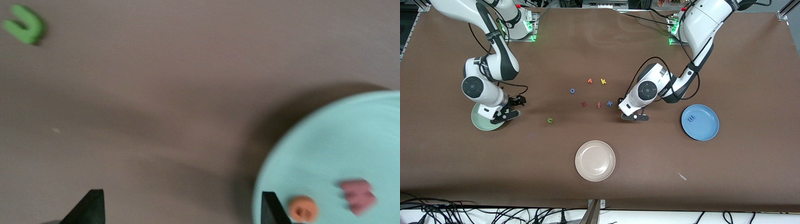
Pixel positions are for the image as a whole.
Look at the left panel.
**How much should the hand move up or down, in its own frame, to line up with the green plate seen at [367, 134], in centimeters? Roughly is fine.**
Jog 2 cm up.

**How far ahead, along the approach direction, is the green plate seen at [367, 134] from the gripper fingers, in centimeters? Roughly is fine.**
7 cm or so.

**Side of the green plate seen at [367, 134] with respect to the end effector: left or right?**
Right, judging by the image.

